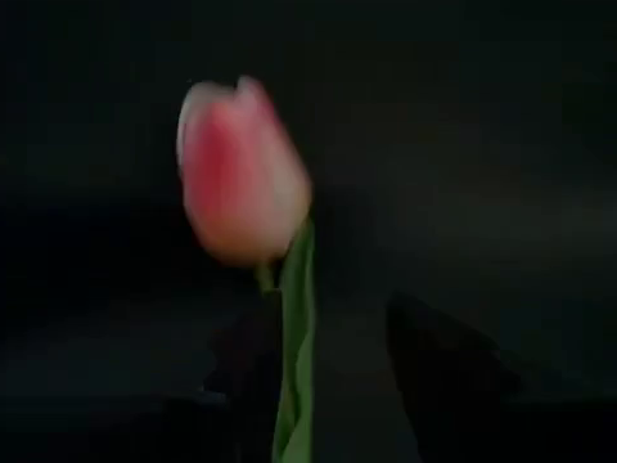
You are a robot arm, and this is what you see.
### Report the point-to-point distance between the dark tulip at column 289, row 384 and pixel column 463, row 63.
I can't spot any dark tulip.

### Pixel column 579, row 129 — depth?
182 mm.

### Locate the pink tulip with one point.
column 241, row 174

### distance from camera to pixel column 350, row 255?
162 mm.

